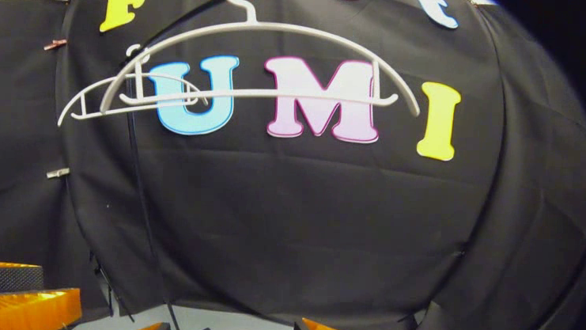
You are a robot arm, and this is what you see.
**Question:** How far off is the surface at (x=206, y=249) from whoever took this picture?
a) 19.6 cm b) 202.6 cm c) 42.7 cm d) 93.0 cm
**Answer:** d

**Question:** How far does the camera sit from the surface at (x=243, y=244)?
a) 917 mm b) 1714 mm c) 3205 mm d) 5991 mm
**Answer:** a

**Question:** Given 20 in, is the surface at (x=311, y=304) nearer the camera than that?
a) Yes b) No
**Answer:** b

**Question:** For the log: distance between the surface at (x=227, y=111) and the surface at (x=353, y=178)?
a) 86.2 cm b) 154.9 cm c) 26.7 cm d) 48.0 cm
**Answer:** d

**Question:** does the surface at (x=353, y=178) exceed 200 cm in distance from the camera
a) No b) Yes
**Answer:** a

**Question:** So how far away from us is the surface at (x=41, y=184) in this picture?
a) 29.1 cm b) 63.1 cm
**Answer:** b

